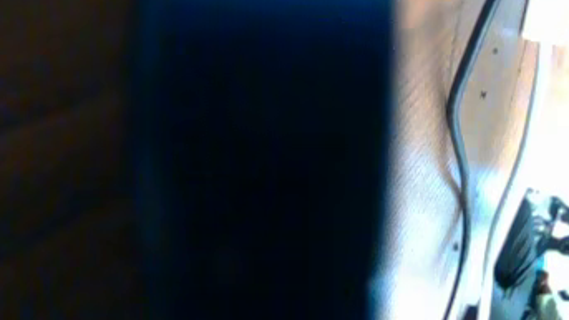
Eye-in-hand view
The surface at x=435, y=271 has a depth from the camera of 28 cm.
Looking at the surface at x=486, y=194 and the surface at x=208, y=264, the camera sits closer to the surface at x=208, y=264.
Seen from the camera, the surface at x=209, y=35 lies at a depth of 7 cm.
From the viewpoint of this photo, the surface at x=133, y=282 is 8 cm away.
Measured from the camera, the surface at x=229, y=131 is 7 cm away.
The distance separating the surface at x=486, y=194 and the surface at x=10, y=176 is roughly 34 cm.
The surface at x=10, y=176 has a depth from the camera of 5 cm.
